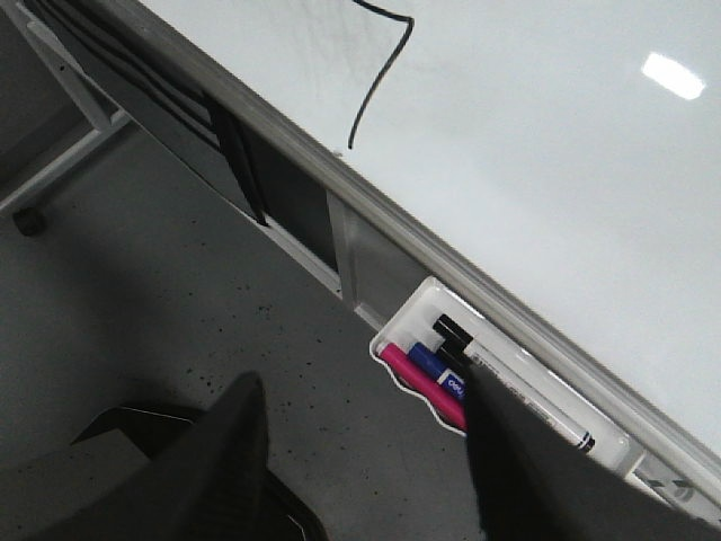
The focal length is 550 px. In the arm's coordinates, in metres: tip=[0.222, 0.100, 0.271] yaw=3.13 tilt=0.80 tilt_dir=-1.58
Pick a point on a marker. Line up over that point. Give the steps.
Marker: at (421, 355)
Going straight down, the gripper lands at: (370, 508)
Error right in the picture ≈ 0.044 m
Error up in the picture ≈ 0.094 m
Picture right, in the arm's axes = (cos(yaw), sin(yaw)) = (cos(3.13), sin(3.13)) = (-1.000, 0.012)
Picture up, in the arm's axes = (-sin(yaw), cos(yaw)) = (-0.012, -1.000)
Move = error right * picture right + error up * picture up = 0.044 * (-1.000, 0.012) + 0.094 * (-0.012, -1.000) = (-0.045, -0.093) m
Goal = tip + move = (0.222, 0.100) + (-0.045, -0.093) = (0.177, 0.007) m
Length of the move = sqrt((-0.045)^2 + (-0.093)^2) = 0.103 m
Lined up to begin with (within 0.02 m)? 0.103 >= 0.02, so no
